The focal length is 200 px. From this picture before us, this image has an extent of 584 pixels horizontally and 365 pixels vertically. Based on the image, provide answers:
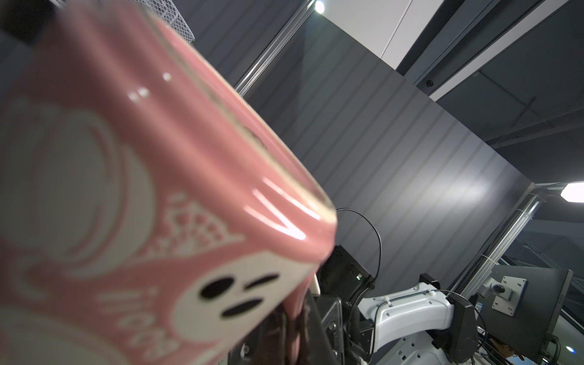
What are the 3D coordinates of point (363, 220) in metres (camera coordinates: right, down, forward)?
(0.249, 0.123, 0.723)

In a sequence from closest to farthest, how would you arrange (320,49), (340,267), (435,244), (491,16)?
(340,267) → (435,244) → (320,49) → (491,16)

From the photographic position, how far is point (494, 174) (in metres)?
0.715

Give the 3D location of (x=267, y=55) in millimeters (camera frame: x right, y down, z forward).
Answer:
(-94, -443, 763)

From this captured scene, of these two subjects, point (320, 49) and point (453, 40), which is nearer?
point (320, 49)

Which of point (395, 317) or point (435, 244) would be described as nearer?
point (395, 317)

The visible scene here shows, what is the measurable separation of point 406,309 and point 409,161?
52.3cm

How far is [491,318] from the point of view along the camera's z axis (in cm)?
68.0

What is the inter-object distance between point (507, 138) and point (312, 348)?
10.283 feet

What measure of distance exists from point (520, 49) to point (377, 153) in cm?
257.5

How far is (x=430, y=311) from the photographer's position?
13.81 inches

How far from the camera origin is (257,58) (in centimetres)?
75.2

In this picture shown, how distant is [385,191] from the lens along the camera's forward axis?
72.6cm

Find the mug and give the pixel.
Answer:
(126, 189)

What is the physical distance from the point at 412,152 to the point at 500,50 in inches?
57.57

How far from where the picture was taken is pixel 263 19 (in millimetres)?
651

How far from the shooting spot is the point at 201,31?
0.505 meters

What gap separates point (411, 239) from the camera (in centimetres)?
71.2
